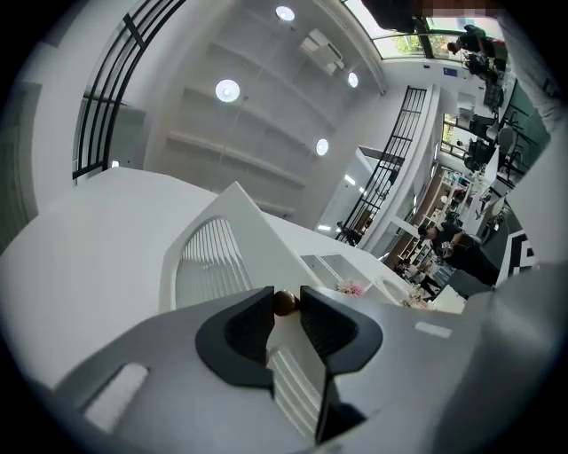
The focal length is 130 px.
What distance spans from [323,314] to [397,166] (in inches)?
212.45

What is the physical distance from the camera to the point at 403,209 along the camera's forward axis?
10.971ft

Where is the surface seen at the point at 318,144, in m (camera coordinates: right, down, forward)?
(0.949, -2.271, 3.384)

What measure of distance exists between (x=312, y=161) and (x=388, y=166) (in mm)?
2676

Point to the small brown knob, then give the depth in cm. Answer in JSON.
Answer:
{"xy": [285, 302], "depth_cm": 10.4}

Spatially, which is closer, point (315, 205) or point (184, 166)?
point (184, 166)

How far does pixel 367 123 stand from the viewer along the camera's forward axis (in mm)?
3610

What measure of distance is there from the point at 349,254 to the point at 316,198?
3.849 meters

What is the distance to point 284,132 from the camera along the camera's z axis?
3633 millimetres

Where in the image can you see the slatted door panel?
(213, 267)

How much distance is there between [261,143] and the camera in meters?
3.527

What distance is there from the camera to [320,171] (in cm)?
497.0

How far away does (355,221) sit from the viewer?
4095 mm

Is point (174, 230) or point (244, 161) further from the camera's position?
point (244, 161)

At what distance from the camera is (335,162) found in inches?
181.54

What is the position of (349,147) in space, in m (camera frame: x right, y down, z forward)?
(2.369, -2.853, 4.221)

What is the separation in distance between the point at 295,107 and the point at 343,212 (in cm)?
465.4

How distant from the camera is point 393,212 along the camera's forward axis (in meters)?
3.009

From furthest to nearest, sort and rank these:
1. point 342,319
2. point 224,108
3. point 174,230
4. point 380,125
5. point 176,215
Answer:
point 380,125 → point 224,108 → point 176,215 → point 174,230 → point 342,319
